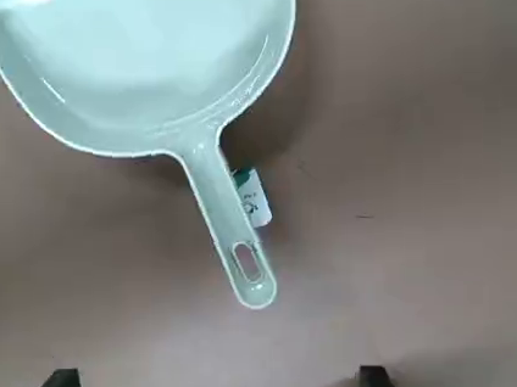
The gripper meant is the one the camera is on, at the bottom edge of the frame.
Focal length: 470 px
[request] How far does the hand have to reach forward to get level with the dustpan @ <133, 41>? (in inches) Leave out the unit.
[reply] 9.2
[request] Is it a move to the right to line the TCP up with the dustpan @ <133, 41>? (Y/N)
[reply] N
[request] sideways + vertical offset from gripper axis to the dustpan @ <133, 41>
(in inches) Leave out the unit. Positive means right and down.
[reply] -3.3, -6.2
